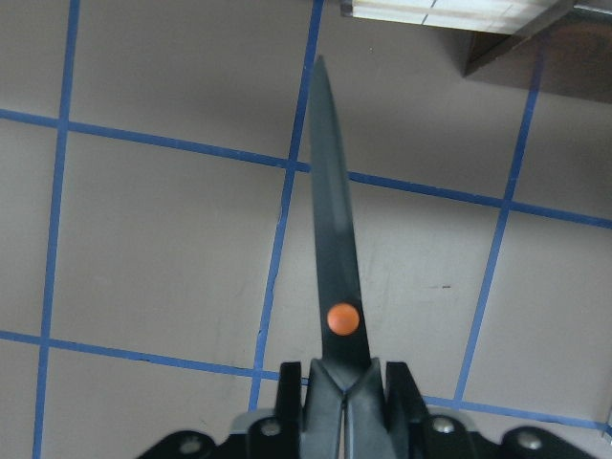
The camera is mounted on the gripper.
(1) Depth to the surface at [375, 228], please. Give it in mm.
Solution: 487
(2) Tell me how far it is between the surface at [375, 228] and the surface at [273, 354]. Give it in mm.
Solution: 186
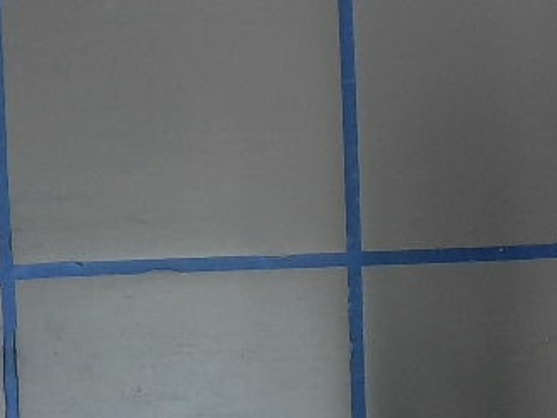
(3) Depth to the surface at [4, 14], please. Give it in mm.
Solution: 557
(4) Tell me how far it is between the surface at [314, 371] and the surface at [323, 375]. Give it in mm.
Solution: 6
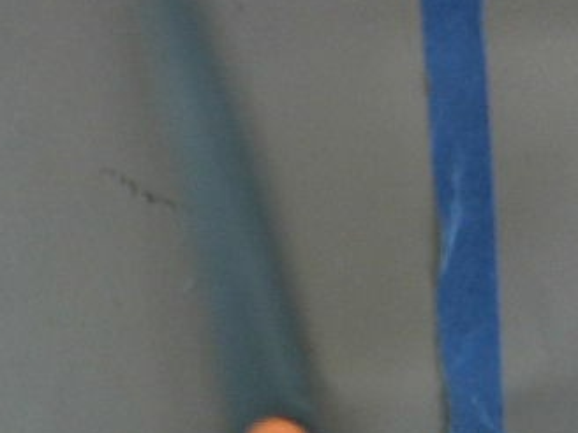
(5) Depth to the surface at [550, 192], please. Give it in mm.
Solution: 142
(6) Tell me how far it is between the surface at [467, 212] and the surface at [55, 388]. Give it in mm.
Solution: 78
